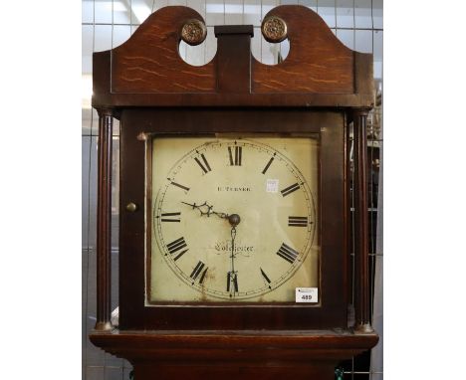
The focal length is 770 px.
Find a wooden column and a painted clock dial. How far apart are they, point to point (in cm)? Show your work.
Wooden column: pixel (361, 224), depth ≈ 134.8 cm
Painted clock dial: pixel (233, 219), depth ≈ 137.6 cm
Gap across the image ≈ 22.4 cm
Depth gap = 137.6 - 134.8 = 2.8 cm
Total distance = √(gap across the image² + depth gap²) = √(22.4² + 2.8²) = 22.6 cm
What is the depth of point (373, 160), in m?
1.703
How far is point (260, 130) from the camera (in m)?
1.371
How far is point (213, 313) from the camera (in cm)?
135.9
